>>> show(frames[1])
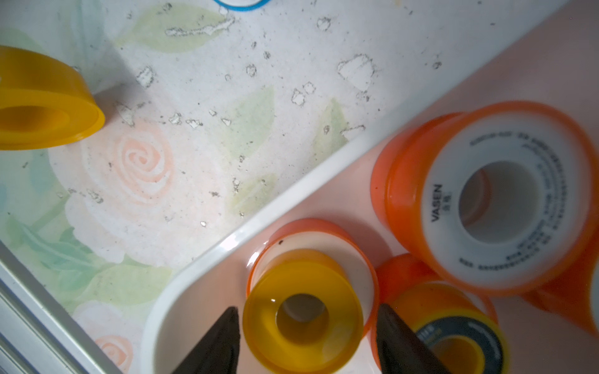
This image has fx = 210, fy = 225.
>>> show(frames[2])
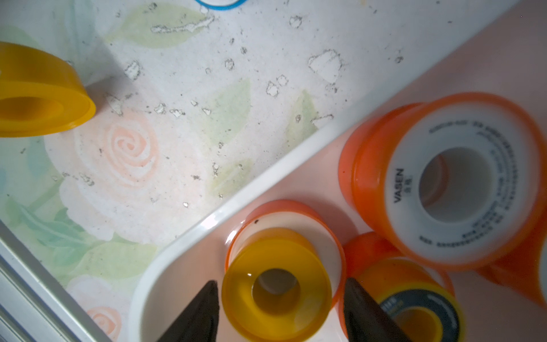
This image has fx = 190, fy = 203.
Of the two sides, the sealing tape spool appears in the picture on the right.
